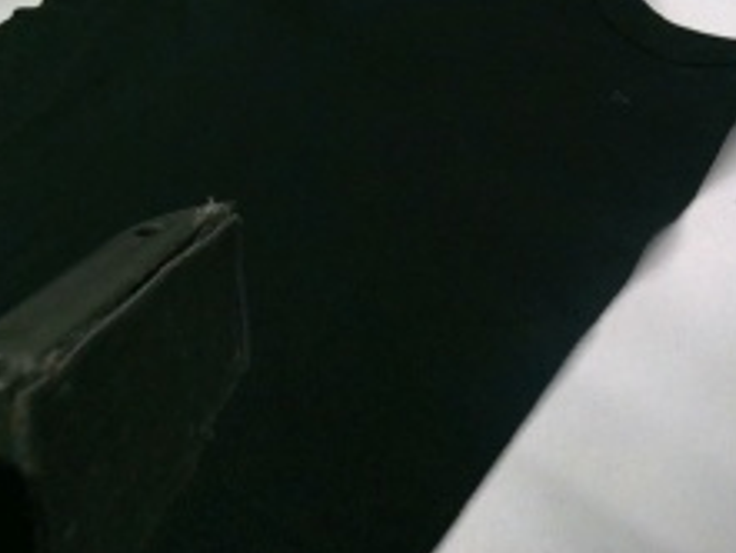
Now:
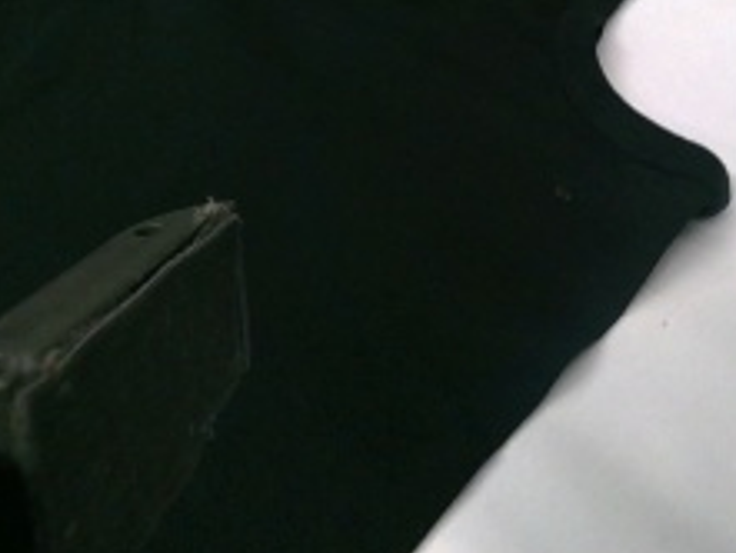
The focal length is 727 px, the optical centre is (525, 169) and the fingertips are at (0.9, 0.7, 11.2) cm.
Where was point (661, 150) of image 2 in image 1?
[708, 52]
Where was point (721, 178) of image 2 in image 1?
out of view
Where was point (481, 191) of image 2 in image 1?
[537, 109]
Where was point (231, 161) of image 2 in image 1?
[283, 124]
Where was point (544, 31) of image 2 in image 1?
out of view
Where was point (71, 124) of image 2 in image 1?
[125, 108]
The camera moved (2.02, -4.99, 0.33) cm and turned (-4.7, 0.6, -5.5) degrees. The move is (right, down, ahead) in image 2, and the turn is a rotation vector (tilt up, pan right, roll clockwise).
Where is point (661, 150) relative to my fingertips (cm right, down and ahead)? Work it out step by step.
Same point in image 1: (708, 52)
Lens distortion: small
Corrected for the turn = (708, 52) rotated by (4.7, -0.6, 5.5) degrees = (716, 8)
Disparity in y = 8 - 150 = -142 px
Pixels from centre = 8 - 169 = -161 px
Depth = (focal length * move down - pixels from centre * move ahead) / disparity = (727 * (-4.99) - (-161) * 0.33) / (-142) = (-3627.73 - (-53.13)) / (-142) = -3574.6 / (-142) = 25.2 cm
Right of the camera = (x - centre x) * depth / focal length = (661 - 525) * 25.2 / 727 = 4.7 cm
Down from the camera = (y - centre y) * depth / focal length = (150 - 169) * 25.2 / 727 = -0.7 cm
Offset = (right, down, depth) - fingertips = (4.7, -0.7, 25.2) - (0.9, 0.7, 11.2) = (3.8, -1.4, 14.0) cm
If I closed now, would that point be between the fingertips? no
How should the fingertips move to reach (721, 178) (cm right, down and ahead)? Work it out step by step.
Same point in image 1: out of view, so can't triangulate
Estimated depth: about 23.9 cm
Right of the camera = (x - centre x) * depth / focal length = (721 - 525) * 23.9 / 727 = 6.4 cm
Down from the camera = (y - centre y) * depth / focal length = (178 - 169) * 23.9 / 727 = 0.3 cm
Offset = (right, down, depth) - fingertips = (6.4, 0.3, 23.9) - (0.9, 0.7, 11.2) = (5.5, -0.4, 12.7) cm
If I closed now, would that point be between the fingertips? no
